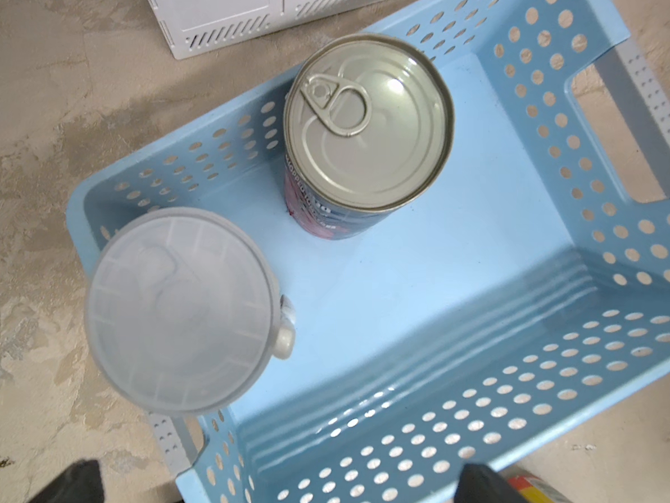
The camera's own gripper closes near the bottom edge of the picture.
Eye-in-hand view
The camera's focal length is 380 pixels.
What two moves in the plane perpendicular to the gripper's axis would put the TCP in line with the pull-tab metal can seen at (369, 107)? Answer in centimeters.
3.6 right and 7.3 up
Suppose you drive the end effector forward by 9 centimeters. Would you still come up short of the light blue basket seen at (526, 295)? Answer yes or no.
yes
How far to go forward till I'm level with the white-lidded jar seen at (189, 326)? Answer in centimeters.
3.8
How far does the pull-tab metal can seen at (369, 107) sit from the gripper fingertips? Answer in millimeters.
137
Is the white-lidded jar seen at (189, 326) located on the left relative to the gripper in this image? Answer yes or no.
yes
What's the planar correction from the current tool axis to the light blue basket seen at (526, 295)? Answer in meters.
0.171 right and 0.047 down
